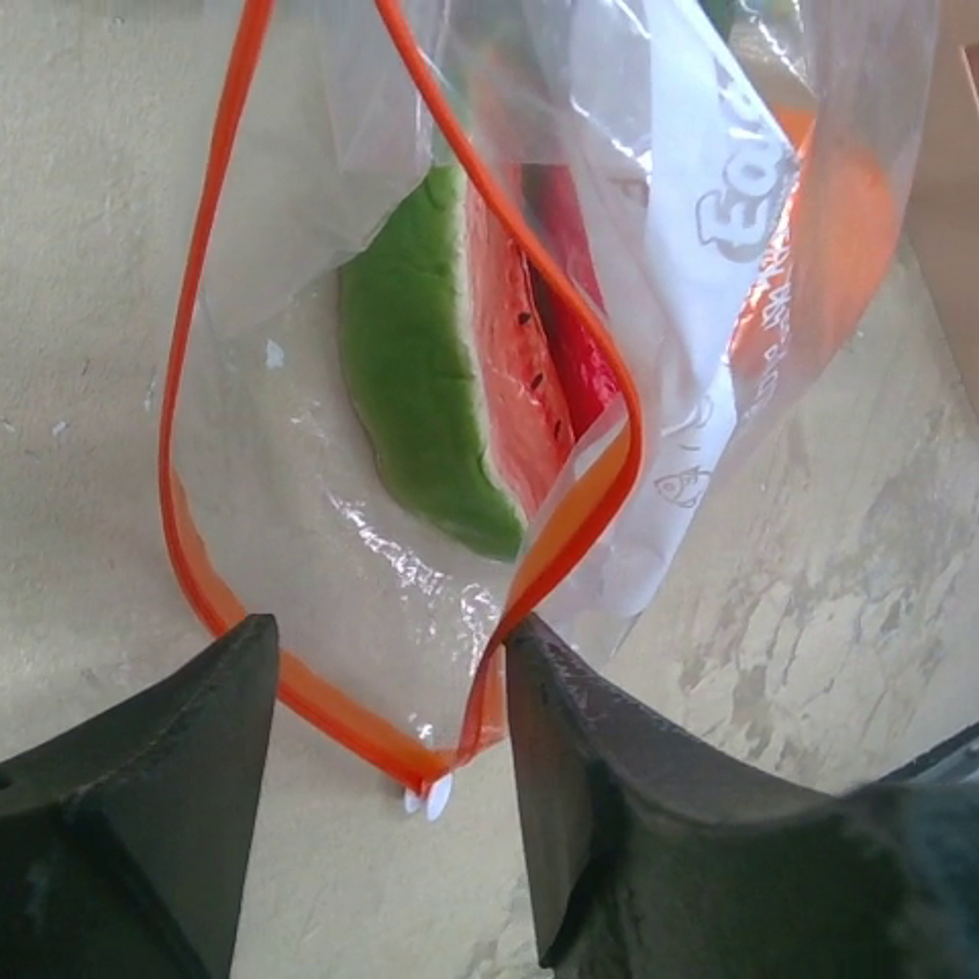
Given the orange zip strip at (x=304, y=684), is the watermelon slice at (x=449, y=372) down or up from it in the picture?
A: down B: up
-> B
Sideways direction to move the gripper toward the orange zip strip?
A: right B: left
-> B
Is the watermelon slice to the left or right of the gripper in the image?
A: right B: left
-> A
